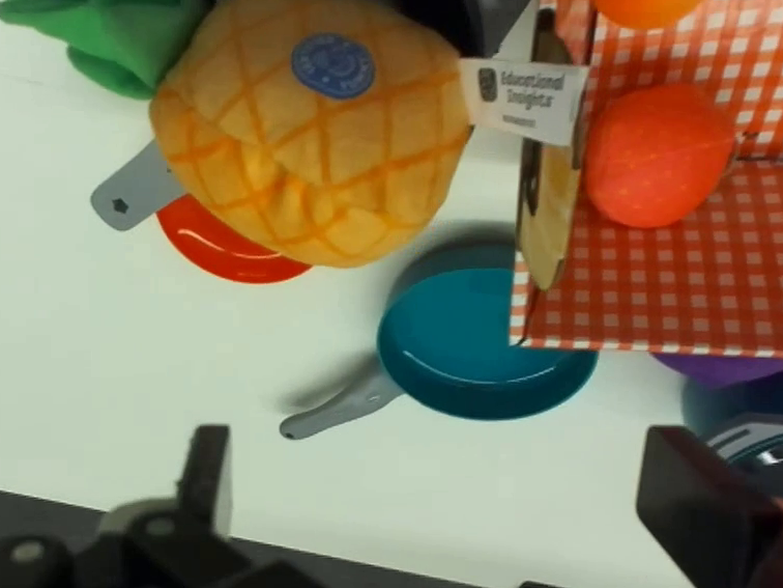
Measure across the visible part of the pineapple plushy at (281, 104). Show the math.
True span: about 8.9 cm
Edge pixels: (183, 55), (448, 188)
Apparent span = sqrt((448 - 183)^2 + (188 - 55)^2) = 297 px
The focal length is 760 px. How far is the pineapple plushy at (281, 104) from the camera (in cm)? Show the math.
Depth = focal length * true span / apparent span = 760 * 8.9 / 297 = 22.8 cm
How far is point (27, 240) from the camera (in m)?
0.454
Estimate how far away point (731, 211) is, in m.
0.313
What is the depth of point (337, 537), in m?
0.610
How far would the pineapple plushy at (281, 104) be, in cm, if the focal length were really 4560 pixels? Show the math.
Depth = focal length * true span / apparent span = 4560 * 8.9 / 297 = 136.6 cm
